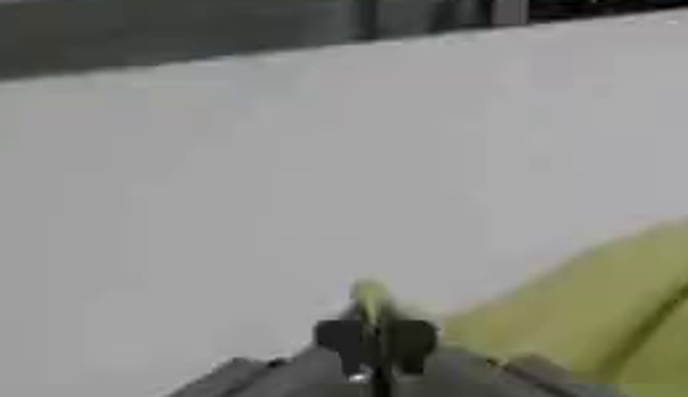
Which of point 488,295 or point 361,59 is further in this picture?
point 361,59

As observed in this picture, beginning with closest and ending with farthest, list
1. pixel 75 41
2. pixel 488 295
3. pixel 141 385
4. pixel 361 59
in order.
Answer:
pixel 141 385 < pixel 488 295 < pixel 361 59 < pixel 75 41

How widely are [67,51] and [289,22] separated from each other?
13.30 inches

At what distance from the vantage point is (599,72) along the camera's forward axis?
50.0 centimetres

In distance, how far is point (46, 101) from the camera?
18.60 inches

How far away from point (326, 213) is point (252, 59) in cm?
17.2

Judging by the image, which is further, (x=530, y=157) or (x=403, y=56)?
(x=403, y=56)

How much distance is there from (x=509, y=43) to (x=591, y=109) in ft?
0.304

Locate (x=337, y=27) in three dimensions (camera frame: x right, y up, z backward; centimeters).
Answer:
(-1.1, 26.8, -135.4)

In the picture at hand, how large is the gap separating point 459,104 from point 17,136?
23.0 centimetres

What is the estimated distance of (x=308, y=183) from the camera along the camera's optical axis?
0.399 m

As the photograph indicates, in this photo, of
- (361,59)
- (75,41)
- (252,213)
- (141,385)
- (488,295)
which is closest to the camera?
(141,385)

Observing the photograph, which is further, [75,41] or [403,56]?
[75,41]

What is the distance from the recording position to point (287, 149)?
428 millimetres

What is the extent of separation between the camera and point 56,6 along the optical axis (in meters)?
1.235

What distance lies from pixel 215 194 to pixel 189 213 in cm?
1.8

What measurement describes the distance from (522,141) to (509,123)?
0.065 ft

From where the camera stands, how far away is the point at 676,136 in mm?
434

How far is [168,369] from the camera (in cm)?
30.0

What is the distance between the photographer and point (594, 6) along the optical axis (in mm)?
1140

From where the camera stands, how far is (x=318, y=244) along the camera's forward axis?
0.361m

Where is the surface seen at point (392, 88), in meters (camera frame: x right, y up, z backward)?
(0.027, 0.062, -0.485)

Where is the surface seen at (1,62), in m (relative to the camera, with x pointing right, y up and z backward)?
(-0.504, 0.201, -1.257)
